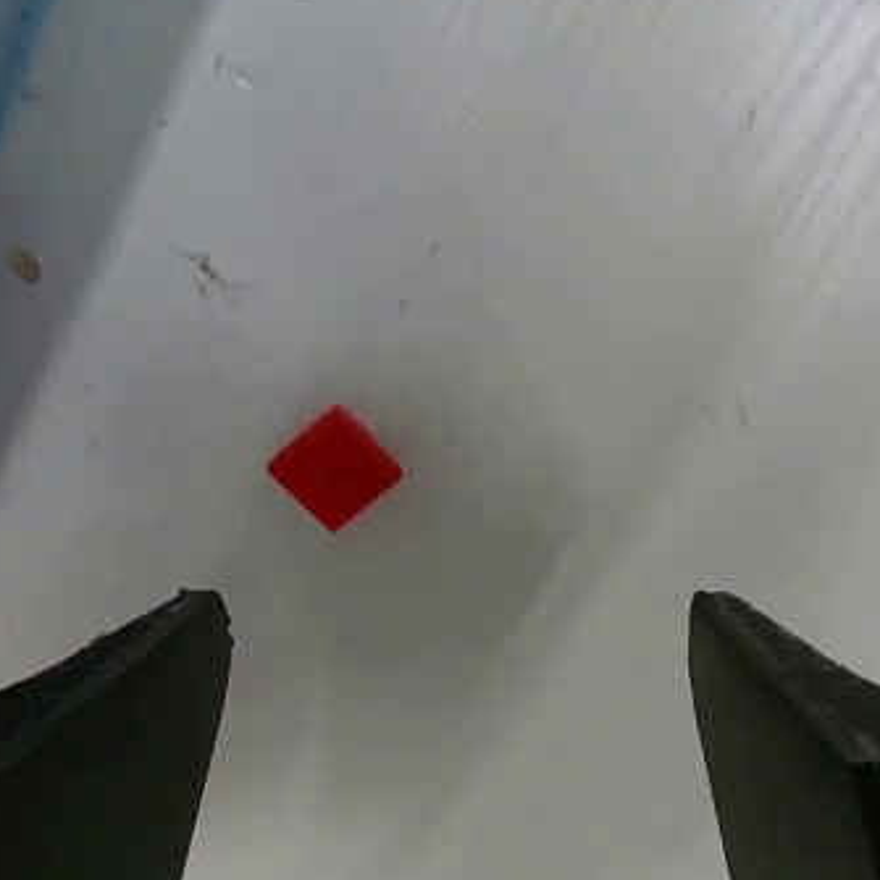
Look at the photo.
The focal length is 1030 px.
How far does the camera sit from the tiny red brick? -> 0.167 m
Need to know: does aligning with the tiny red brick require a leftward move of the jaws? True or false? -> true
